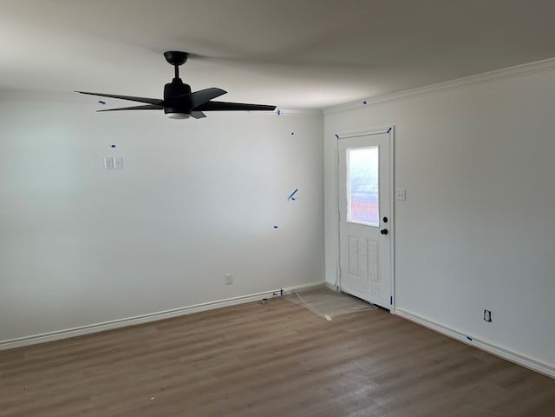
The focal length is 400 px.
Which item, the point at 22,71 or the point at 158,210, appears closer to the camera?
the point at 22,71

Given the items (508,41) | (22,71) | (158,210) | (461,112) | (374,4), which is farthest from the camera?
(158,210)

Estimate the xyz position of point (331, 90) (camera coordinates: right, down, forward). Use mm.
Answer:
(535, -1159, 3963)

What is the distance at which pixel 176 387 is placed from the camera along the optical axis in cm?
303

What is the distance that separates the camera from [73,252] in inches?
157

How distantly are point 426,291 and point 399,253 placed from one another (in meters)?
0.49

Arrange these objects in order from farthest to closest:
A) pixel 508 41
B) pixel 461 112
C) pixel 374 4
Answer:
pixel 461 112 > pixel 508 41 > pixel 374 4

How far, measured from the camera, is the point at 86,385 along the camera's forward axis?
312 centimetres

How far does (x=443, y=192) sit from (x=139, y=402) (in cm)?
313

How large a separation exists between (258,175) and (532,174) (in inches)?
113

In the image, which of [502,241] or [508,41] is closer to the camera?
[508,41]

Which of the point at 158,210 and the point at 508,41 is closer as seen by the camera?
the point at 508,41

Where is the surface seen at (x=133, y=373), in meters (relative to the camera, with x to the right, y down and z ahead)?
(-1.17, 1.34, 3.28)

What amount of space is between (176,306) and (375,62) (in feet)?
10.7

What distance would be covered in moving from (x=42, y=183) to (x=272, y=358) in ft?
8.84

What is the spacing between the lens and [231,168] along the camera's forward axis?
473 cm

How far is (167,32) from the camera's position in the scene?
2191 mm

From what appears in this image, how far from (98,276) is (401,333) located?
3.09m

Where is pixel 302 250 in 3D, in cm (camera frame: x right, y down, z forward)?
(33, 56, 532)

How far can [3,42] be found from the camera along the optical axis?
2.31 meters

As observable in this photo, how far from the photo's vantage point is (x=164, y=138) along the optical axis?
4320mm

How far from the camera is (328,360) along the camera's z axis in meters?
3.40

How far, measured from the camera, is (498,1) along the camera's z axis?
186cm
